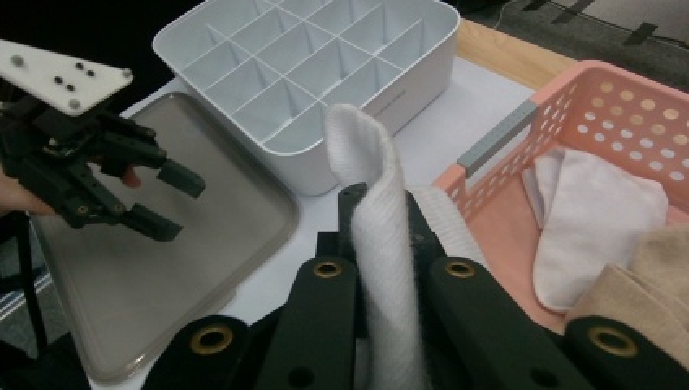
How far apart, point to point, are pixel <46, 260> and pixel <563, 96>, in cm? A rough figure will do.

52 cm

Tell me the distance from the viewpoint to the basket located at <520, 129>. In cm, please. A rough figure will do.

26 cm

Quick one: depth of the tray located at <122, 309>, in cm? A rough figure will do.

33 cm

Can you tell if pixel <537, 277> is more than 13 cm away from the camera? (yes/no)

yes

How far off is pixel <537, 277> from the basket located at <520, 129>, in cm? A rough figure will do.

11 cm

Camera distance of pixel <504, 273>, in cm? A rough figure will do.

28 cm

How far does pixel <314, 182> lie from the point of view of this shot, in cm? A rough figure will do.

33 cm

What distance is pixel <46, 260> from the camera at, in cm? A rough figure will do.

38 cm

